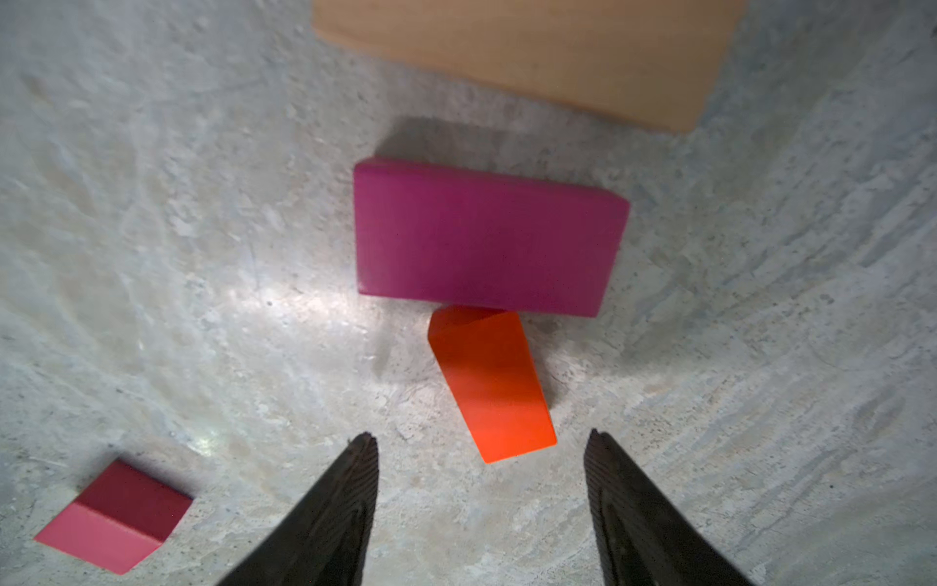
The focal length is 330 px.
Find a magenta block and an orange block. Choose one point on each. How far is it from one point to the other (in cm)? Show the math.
Magenta block: at (463, 237), depth: about 7.5 cm
Orange block: at (476, 338), depth: about 8.8 cm
Gap across the image: about 2.4 cm
Depth gap = 8.8 - 7.5 = 1.3 cm
Total distance = sqrt(gap across the image^2 + depth gap^2) = sqrt(2.4^2 + 1.3^2) = 2.7 cm
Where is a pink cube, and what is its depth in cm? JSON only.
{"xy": [122, 517], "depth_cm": 11.1}
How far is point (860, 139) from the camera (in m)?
0.09
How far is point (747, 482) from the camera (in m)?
0.14
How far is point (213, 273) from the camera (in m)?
0.09
